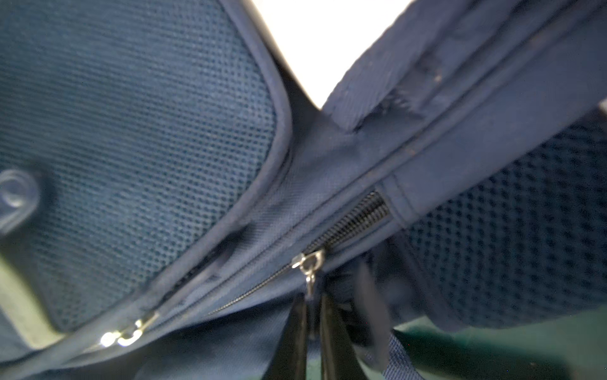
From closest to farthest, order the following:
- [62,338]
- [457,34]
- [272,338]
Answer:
[457,34]
[62,338]
[272,338]

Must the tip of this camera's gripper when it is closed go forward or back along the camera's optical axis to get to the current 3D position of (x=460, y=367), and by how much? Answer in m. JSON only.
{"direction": "forward", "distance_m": 0.021}

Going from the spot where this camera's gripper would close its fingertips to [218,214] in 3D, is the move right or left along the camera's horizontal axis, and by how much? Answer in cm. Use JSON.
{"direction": "left", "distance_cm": 2.7}

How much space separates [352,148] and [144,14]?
0.237ft

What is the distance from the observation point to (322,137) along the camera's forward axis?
6.7cm

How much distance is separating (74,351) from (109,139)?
0.211 ft

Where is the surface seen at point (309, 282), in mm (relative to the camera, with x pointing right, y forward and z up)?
(-1, 84, -36)

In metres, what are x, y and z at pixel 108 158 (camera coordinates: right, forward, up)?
(-0.064, 0.067, 0.008)

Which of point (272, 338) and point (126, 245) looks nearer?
point (126, 245)

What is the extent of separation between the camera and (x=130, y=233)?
0.065 metres

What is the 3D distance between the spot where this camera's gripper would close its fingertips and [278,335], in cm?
2.2

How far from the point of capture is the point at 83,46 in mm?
68

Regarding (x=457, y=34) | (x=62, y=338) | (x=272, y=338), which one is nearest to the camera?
(x=457, y=34)

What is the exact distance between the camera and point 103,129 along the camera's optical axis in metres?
0.068

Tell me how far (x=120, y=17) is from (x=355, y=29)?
0.232 feet

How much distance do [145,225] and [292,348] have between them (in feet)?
0.189

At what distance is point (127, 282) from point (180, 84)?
0.194 ft

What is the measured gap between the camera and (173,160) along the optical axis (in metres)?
0.065

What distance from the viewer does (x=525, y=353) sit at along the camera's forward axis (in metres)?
0.104

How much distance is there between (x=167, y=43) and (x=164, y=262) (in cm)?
6.1

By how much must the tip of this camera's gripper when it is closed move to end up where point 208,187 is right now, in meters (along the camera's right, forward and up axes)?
(-0.030, -0.031, 0.050)

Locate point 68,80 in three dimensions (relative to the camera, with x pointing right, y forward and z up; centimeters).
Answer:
(-7.9, 6.9, 3.2)

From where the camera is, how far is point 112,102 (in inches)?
2.67

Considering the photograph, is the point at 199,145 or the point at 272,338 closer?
the point at 199,145

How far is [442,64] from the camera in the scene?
0.049 m

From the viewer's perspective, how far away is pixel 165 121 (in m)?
0.065

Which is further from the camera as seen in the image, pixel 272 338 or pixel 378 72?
pixel 272 338
